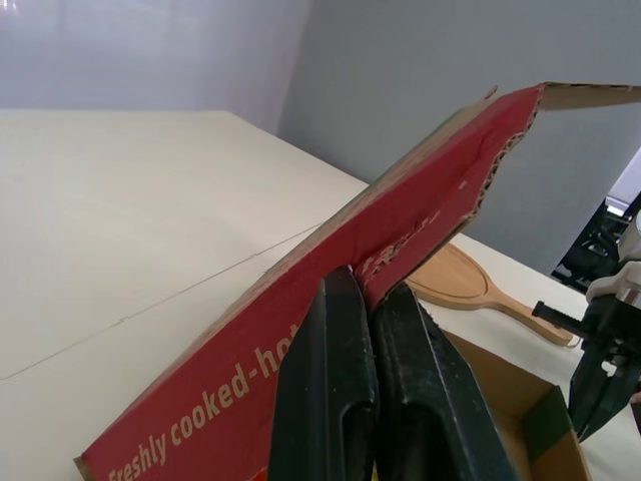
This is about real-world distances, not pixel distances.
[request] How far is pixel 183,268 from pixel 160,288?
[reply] about 1.4 in
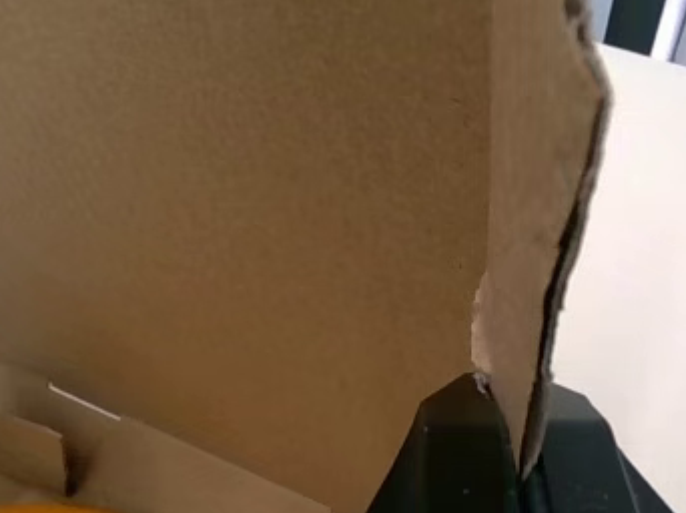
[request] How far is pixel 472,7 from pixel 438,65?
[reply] about 0.4 in
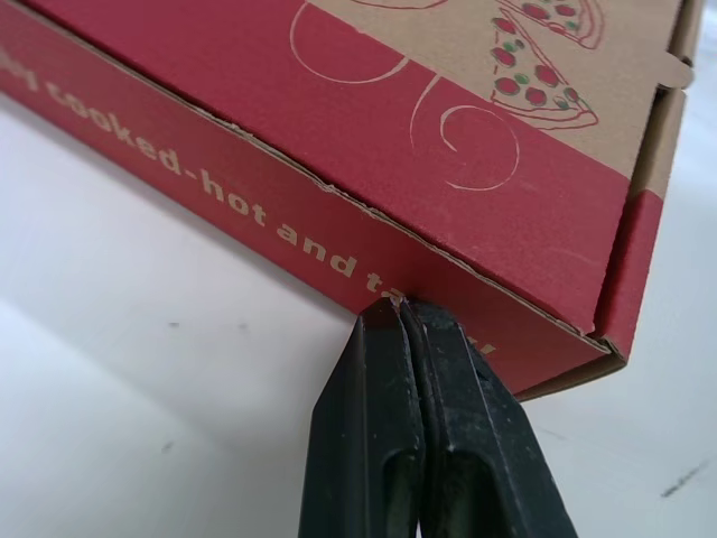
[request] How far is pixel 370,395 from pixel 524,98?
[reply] about 3.2 in
